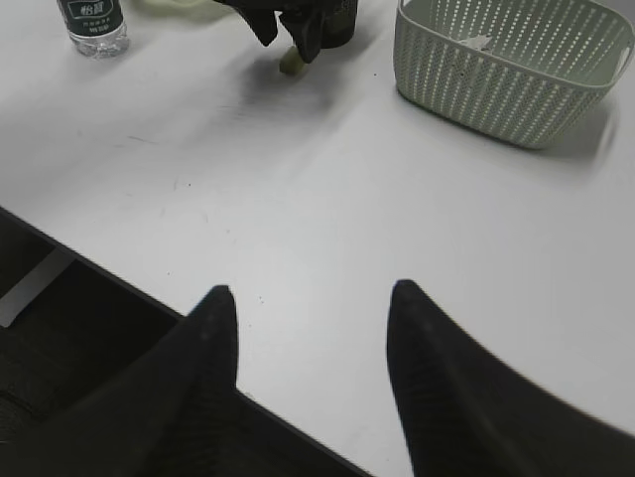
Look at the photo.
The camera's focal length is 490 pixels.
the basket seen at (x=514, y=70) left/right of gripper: Right.
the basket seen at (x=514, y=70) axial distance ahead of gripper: 32 cm.
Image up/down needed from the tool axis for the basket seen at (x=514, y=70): Up.
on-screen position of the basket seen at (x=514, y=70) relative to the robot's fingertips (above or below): Above.
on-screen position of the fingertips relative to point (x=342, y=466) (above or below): Above.
